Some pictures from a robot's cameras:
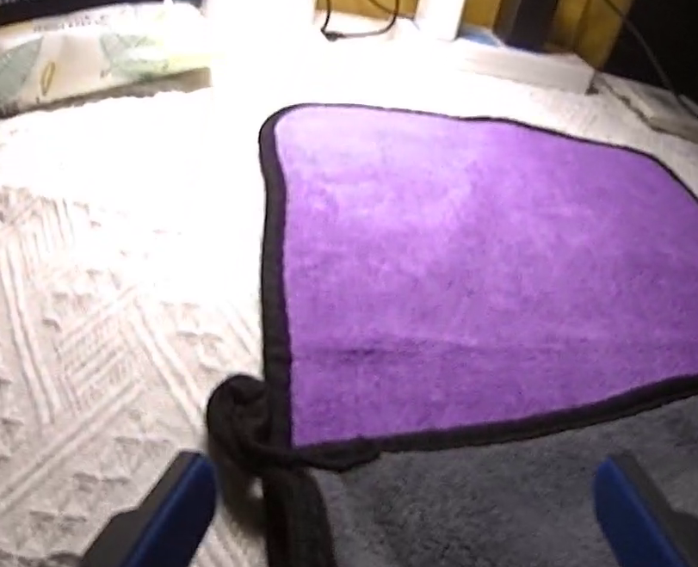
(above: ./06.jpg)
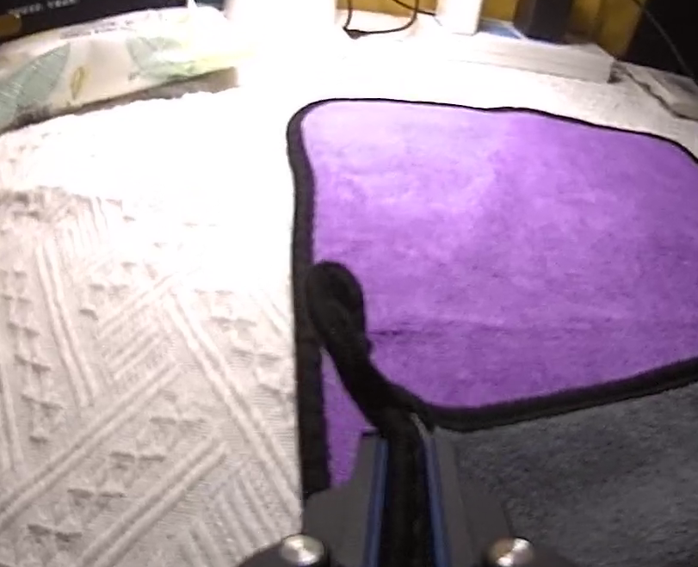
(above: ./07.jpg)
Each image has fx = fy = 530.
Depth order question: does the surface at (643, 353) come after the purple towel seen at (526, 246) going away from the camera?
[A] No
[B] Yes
[A] No
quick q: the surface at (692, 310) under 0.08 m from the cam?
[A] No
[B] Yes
[A] No
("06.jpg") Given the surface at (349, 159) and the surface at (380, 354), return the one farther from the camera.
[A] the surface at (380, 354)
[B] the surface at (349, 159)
[B] the surface at (349, 159)
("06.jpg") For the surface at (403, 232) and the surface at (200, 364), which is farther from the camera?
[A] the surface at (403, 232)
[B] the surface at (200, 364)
[A] the surface at (403, 232)
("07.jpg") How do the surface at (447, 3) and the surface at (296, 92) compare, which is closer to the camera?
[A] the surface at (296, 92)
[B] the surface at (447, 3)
[A] the surface at (296, 92)
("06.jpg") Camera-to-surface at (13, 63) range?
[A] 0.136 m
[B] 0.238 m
[B] 0.238 m
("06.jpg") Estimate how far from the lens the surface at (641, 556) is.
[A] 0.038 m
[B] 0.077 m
[B] 0.077 m
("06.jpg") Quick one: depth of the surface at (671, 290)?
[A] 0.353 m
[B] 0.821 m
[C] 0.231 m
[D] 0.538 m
[C] 0.231 m
